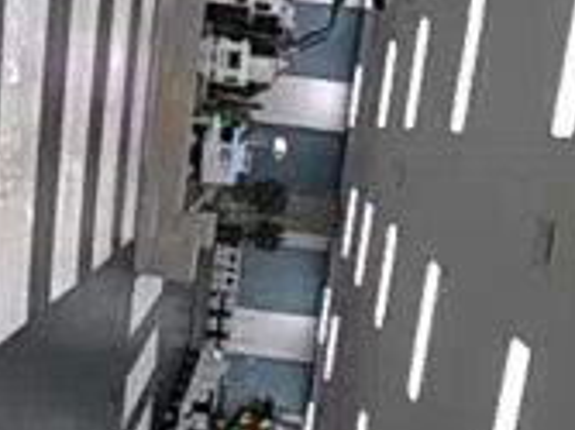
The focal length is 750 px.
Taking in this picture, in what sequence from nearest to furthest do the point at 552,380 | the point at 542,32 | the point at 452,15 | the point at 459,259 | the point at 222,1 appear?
the point at 552,380, the point at 542,32, the point at 459,259, the point at 452,15, the point at 222,1

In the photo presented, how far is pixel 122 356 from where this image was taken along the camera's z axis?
647.1 cm

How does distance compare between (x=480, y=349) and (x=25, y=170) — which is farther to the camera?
(x=480, y=349)

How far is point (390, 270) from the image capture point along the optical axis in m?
8.60

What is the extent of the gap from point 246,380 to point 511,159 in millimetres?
9258

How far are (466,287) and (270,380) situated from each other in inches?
322.94

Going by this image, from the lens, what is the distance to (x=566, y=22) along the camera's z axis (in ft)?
14.45

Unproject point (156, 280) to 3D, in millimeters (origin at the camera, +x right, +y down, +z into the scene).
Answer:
(-1422, 711, 7965)

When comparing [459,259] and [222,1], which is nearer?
[459,259]

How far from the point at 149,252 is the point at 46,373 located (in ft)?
8.51

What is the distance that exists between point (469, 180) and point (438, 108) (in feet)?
5.32

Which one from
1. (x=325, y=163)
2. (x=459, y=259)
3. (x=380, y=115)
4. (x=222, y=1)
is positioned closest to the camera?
(x=459, y=259)

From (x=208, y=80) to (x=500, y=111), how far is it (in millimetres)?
4781

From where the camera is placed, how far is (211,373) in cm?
1205.9

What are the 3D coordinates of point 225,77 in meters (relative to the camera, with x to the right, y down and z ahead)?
(-0.768, -1.657, 9.123)

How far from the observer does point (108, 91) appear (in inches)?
193.02

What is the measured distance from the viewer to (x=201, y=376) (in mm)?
11642

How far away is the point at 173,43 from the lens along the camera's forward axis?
22.834ft

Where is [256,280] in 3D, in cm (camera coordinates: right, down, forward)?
(-58.4, 119.5, 1347.8)

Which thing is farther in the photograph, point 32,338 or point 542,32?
point 542,32

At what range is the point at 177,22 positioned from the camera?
22.838ft

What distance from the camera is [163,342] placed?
30.157 feet

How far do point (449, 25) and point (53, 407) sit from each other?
16.887 ft
